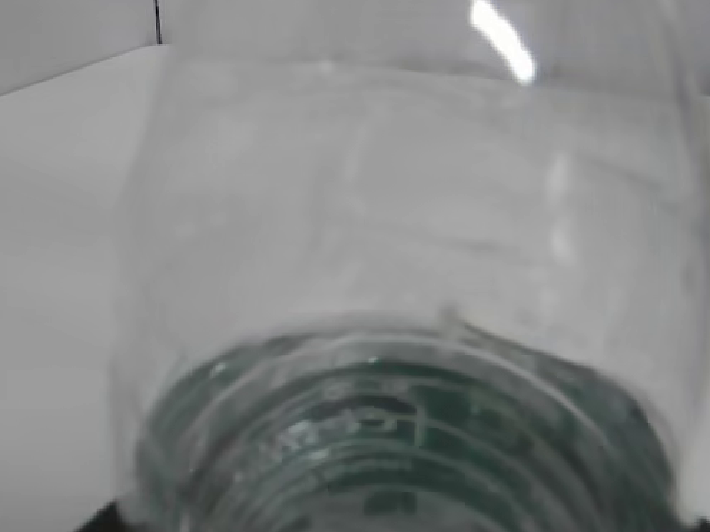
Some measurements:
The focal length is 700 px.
From the camera, how far is pixel (520,45)? I need it in meters. Format: JSON
Answer: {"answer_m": 0.507}
Less than 0.17 meters between the lens and pixel (22,339)? Format: JSON
Answer: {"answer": false}
Depth to pixel (47,348), please. I need it in meters. Format: JSON
Answer: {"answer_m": 0.251}
How much distance separates the camera from pixel (699,139)? I need it in meters. Format: JSON
Answer: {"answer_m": 0.454}
Roughly how much farther back than pixel (80,352) is pixel (69,119)? I need it in meters. Format: JSON
Answer: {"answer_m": 0.207}
